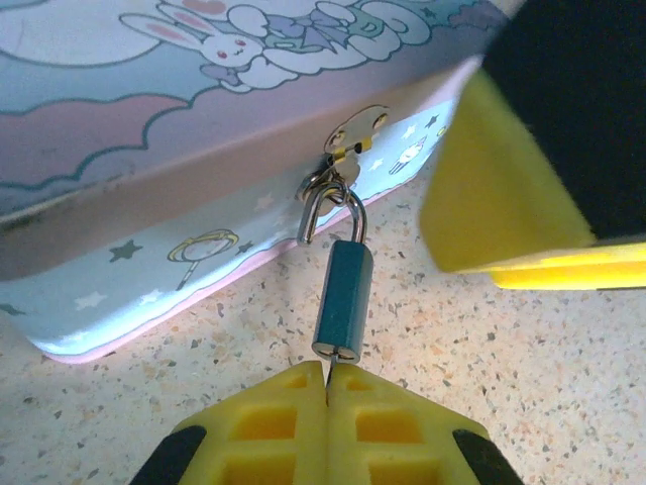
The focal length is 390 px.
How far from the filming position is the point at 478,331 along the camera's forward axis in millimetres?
156

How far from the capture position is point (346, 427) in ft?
0.21

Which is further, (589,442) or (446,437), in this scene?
(589,442)

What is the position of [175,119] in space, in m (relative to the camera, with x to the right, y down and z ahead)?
(-0.026, -0.022, 0.069)

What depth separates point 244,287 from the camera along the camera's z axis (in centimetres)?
13.8

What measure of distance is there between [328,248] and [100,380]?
8.8 cm

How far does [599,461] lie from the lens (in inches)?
5.59

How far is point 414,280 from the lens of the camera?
16.1 cm

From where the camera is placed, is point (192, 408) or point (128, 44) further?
point (192, 408)

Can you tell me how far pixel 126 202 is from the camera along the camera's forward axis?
0.07m

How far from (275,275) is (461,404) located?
81mm

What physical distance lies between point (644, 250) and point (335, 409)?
0.06m

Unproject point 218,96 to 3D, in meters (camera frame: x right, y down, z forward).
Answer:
(-0.020, -0.028, 0.075)

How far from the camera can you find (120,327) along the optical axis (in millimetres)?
110

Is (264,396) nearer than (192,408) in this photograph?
Yes

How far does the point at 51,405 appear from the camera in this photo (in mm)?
105

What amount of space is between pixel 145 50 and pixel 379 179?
9.2 cm

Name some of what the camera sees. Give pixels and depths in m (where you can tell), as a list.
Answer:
- key (330,373): 0.085 m
- cartoon-print tin (152,152): 0.065 m
- hasp (355,130)
- small blue-grey padlock (342,297): 0.087 m
